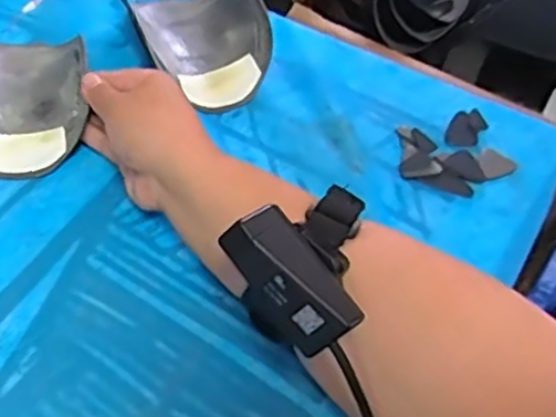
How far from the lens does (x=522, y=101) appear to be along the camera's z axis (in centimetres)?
87.7

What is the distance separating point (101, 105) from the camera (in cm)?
44.7

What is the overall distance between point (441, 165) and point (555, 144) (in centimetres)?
9.5

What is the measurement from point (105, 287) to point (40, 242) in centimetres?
5.3

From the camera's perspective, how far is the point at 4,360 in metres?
0.363

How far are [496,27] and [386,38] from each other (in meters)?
0.115

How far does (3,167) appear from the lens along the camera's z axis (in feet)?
1.489

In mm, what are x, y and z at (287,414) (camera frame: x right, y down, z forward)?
(3, 107, 372)

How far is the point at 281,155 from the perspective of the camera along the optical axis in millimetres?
506

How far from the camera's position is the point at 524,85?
33.97 inches

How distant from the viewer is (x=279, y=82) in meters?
0.564

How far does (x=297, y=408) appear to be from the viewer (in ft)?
1.236

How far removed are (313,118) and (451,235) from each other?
0.128m

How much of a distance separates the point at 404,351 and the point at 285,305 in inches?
2.64

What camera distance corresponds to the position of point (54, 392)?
354mm

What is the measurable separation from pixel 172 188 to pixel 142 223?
57 millimetres

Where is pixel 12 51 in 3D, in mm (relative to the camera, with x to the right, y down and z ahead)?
(-215, -128, 540)

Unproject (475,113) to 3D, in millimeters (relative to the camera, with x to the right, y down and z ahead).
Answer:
(142, -71, 564)
